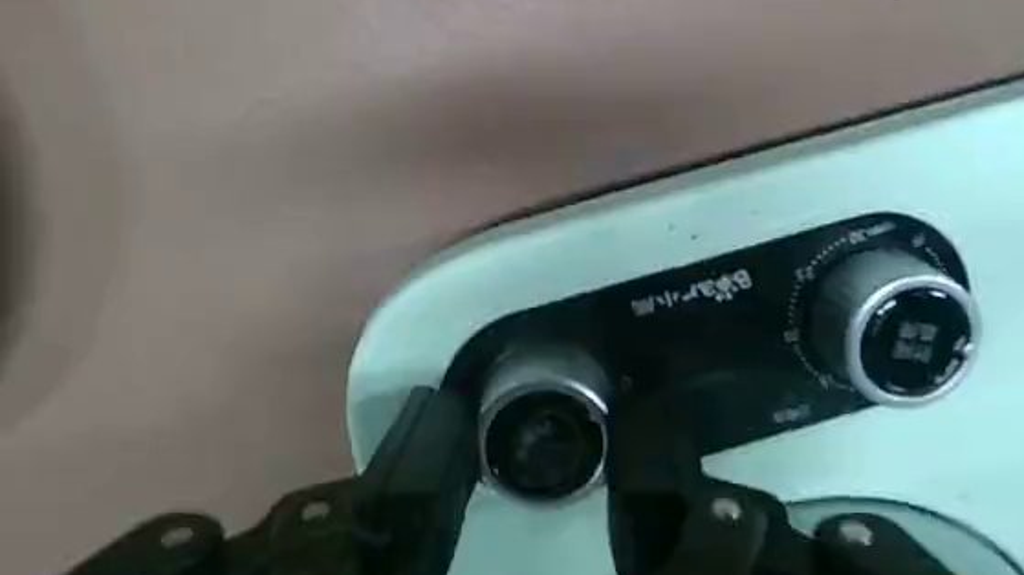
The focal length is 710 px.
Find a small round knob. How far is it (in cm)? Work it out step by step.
Position in the image: (893, 319)
Edge pixels: (851, 383), (937, 269)
Span in pixels = √((937 - 851)² + (383 - 269)²) = 143 px
Real span ≈ 3.1 cm
Depth = focal length · real span / span in pixels = 710 · 3.1 / 143 = 15.4 cm
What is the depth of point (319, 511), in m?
0.10
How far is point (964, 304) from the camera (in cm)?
15.4
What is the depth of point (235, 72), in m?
0.20
